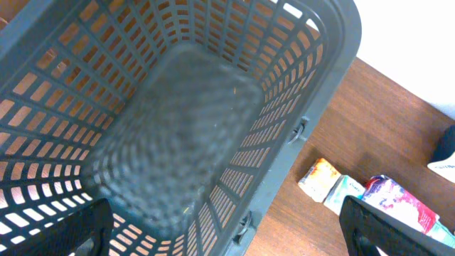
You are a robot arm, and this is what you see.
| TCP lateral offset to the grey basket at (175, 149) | left 0.10 m |
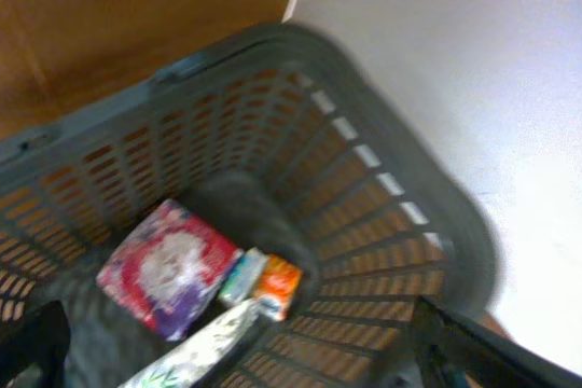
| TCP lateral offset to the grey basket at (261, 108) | right 0.02 m |
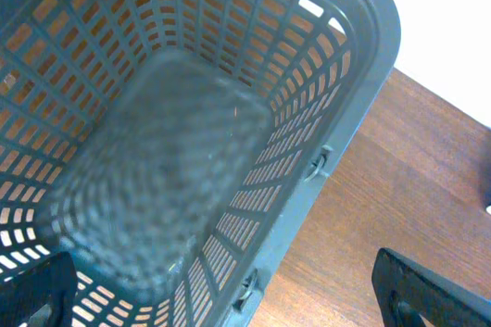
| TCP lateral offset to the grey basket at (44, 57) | left 0.18 m |
